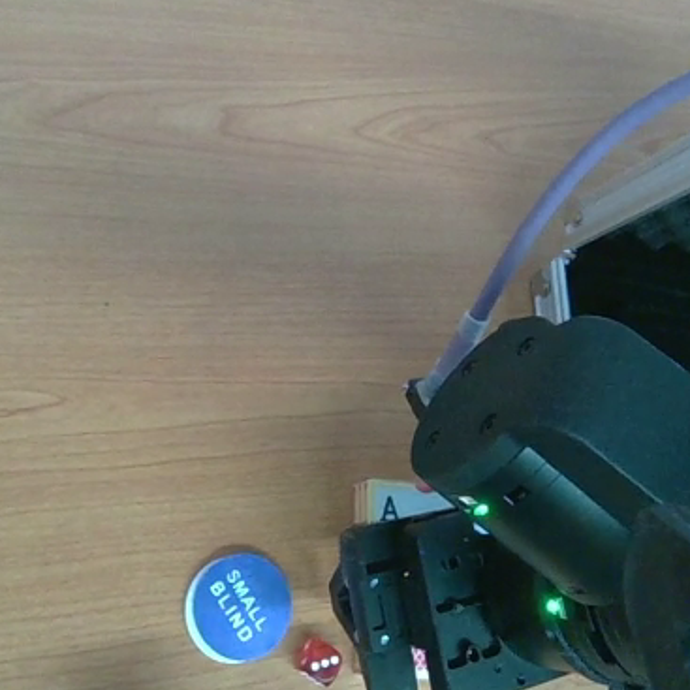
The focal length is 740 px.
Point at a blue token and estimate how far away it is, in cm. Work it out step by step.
Location: (237, 600)
Edge pixels: (185, 608), (290, 608)
Size in pixels = 290 − 185 = 105 px
Actual size ≈ 5.0 cm
Depth = focal length × actual size / size in pixels = 740 × 5.0 / 105 = 35.2 cm
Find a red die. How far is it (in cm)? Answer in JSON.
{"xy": [320, 660], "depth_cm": 33.6}
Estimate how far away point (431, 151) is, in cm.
50.4
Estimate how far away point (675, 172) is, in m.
0.370
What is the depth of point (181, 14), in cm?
49.1
